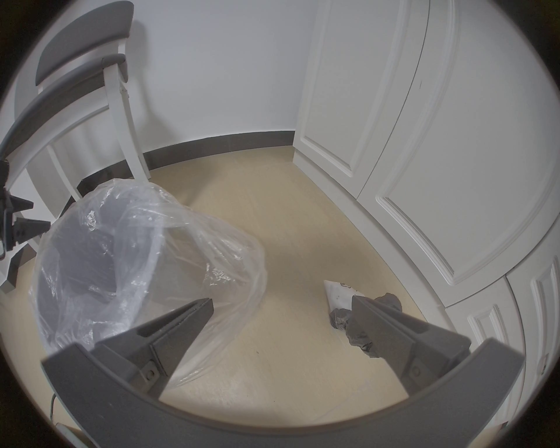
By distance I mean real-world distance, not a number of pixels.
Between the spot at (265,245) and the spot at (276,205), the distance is sixteen centimetres.
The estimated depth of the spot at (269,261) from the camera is thirty-seven centimetres.
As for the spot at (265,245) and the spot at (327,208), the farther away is the spot at (327,208).
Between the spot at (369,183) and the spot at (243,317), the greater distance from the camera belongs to the spot at (369,183).
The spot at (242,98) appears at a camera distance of fifty-six centimetres.
